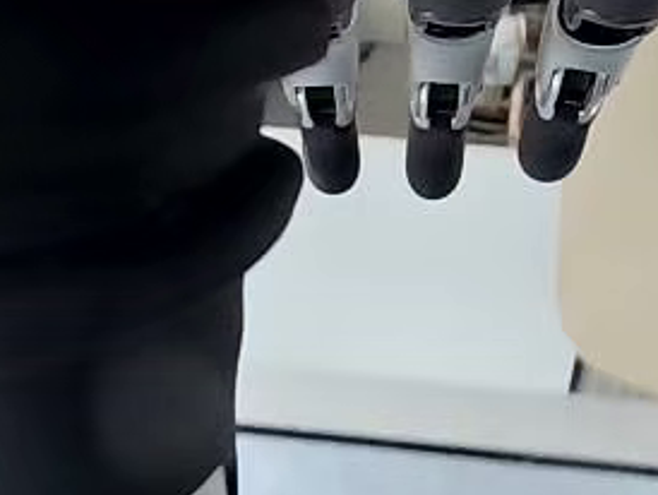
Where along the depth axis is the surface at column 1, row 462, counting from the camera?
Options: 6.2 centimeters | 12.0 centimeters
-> 6.2 centimeters
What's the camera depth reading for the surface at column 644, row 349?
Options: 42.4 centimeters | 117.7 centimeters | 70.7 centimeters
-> 42.4 centimeters
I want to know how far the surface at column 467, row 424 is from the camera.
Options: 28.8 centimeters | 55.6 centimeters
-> 55.6 centimeters
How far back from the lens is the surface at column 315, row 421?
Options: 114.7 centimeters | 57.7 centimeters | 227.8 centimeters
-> 57.7 centimeters
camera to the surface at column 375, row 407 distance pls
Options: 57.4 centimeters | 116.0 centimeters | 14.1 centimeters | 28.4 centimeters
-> 57.4 centimeters
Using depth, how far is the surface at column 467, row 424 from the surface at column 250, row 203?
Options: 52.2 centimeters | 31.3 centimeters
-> 52.2 centimeters
